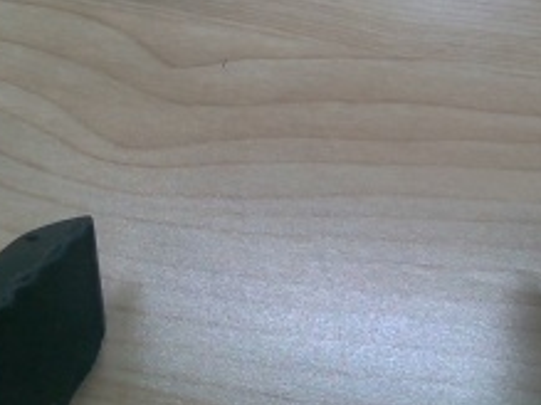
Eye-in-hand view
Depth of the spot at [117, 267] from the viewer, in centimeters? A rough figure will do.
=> 11 centimeters
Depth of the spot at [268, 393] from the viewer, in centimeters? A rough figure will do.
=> 10 centimeters
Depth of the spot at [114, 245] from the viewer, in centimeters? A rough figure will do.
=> 11 centimeters
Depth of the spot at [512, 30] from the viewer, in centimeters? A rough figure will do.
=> 13 centimeters
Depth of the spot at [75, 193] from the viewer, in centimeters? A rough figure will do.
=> 12 centimeters
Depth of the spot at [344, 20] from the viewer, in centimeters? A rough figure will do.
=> 14 centimeters
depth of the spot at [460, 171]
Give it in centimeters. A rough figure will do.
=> 12 centimeters
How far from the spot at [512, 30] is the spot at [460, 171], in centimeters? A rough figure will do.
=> 5 centimeters
